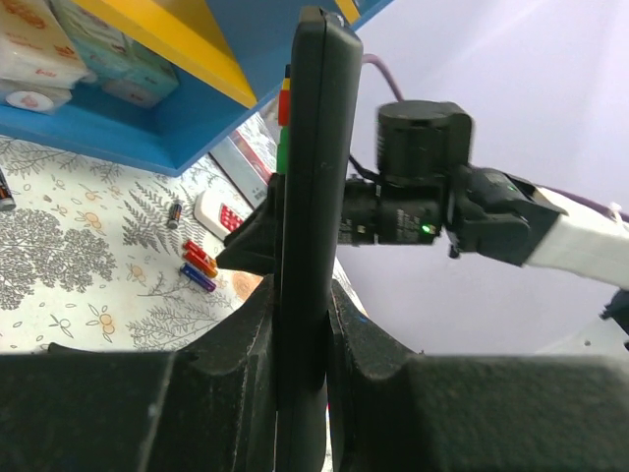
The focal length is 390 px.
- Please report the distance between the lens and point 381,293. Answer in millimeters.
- roughly 830mm
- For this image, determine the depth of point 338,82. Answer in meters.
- roughly 0.074m
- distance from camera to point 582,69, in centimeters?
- roughly 67.6cm
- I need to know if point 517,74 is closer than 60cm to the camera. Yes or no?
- no
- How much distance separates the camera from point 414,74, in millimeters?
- roughly 797mm
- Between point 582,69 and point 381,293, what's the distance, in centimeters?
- roughly 55.3cm
